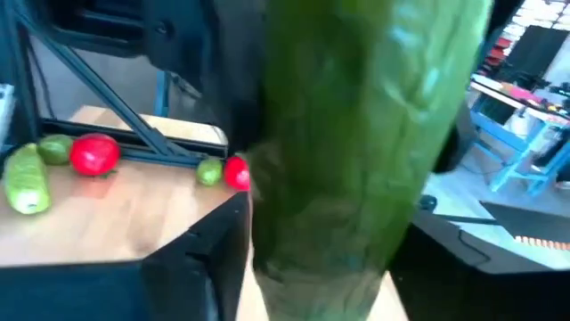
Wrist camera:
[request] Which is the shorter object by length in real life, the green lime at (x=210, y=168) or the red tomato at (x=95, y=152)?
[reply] green lime
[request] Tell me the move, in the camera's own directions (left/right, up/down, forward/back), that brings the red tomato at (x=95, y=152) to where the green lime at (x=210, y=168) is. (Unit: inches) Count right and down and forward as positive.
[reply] (6.5, 1.0, 2.6)
